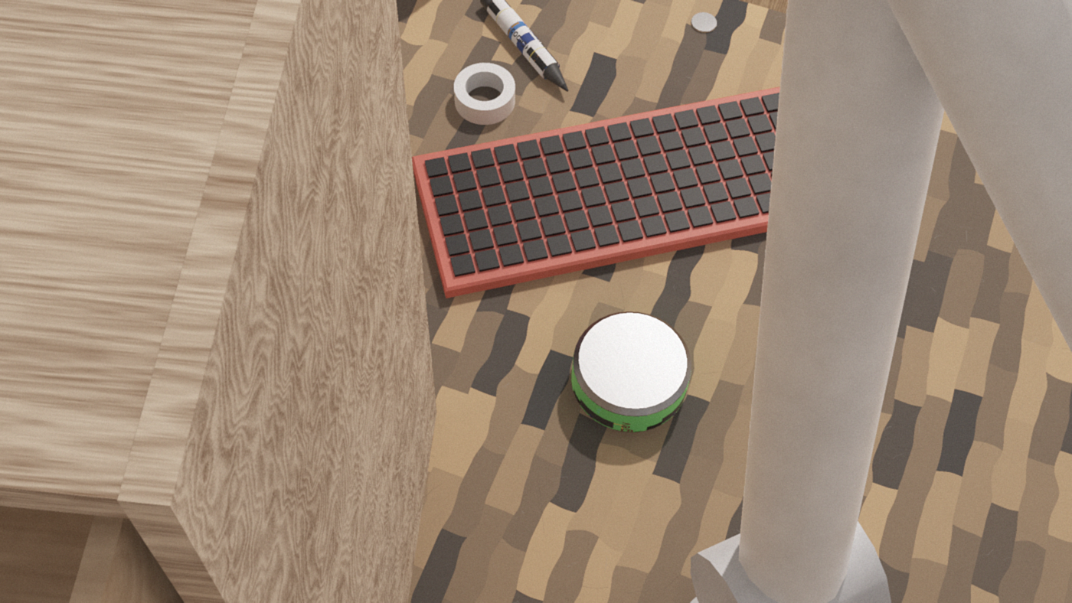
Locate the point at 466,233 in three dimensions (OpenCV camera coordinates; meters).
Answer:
(-0.054, -0.052, 1.018)

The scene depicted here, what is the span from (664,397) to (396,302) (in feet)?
0.972

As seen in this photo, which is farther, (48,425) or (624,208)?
(624,208)

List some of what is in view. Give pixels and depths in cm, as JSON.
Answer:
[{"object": "can", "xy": [630, 371], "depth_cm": 93.6}, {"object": "coin", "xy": [704, 22], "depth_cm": 115.1}]

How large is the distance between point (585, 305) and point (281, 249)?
1.972 feet

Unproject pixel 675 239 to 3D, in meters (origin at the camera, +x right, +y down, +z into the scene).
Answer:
(0.108, -0.048, 1.020)

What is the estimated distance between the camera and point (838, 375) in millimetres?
541

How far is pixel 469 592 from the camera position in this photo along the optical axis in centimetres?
88.6

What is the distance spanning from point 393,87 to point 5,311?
28.8 cm

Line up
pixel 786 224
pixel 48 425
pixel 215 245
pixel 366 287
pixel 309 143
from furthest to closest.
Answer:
pixel 366 287, pixel 786 224, pixel 309 143, pixel 215 245, pixel 48 425

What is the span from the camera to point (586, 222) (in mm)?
1022

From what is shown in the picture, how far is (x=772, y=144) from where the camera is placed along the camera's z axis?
1065mm

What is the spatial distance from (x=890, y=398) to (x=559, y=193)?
0.297 m

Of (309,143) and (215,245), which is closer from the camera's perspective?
(215,245)

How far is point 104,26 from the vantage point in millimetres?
402

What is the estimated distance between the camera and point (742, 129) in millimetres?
1072

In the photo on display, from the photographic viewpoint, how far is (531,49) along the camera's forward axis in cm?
111.2

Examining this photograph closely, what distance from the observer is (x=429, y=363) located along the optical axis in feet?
2.863
